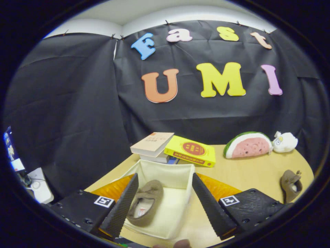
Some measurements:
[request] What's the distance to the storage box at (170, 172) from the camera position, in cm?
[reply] I'd estimate 31.3cm.
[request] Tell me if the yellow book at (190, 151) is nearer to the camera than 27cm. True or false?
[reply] false
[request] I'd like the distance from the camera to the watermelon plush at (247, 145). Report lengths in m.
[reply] Roughly 0.451m from the viewpoint.
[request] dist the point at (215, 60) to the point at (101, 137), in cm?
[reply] Close to 118.4cm.
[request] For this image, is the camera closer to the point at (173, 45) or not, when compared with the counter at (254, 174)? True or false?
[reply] false
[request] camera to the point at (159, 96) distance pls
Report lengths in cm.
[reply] 89.9cm.
